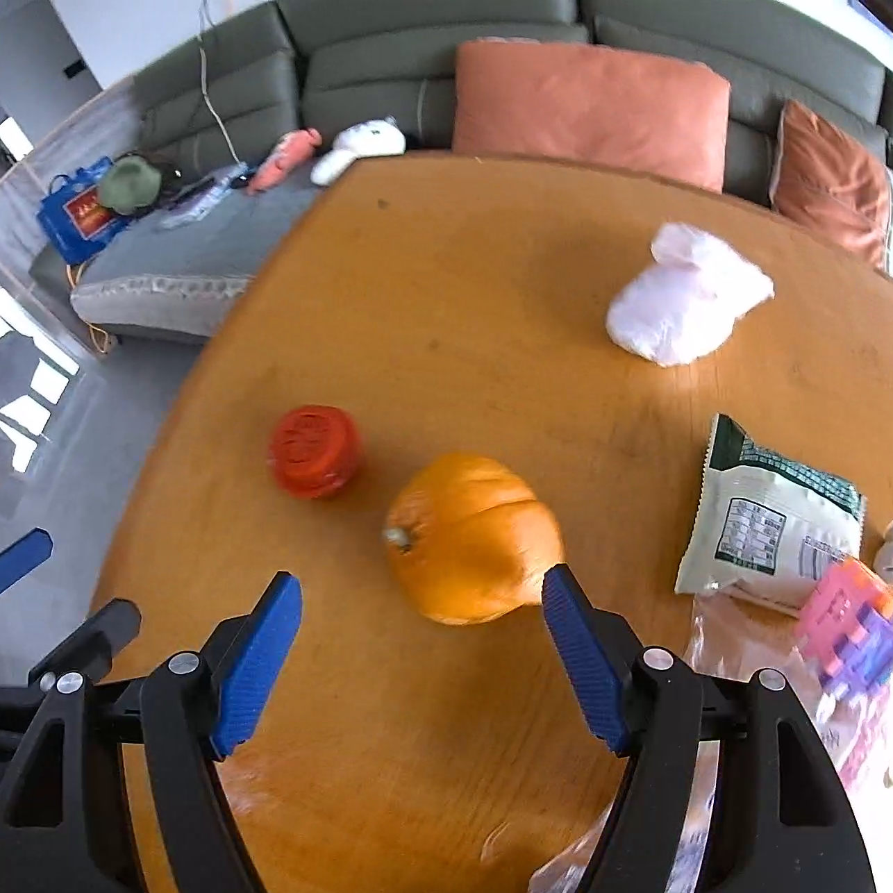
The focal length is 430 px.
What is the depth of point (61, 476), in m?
1.198
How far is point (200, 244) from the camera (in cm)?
77.1
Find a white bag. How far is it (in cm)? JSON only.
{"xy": [682, 305], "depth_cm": 15.6}
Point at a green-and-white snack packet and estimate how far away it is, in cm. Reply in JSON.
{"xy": [775, 519], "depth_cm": 12.0}
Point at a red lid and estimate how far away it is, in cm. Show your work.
Pixel: (316, 443)
Opposite edges: (315, 405), (315, 498)
Apparent size = 498 - 405 = 93 px
Physical size ≈ 4.1 cm
Depth = focal length · physical size / apparent size = 430 · 4.1 / 93 = 19.0 cm
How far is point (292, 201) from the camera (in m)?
0.737
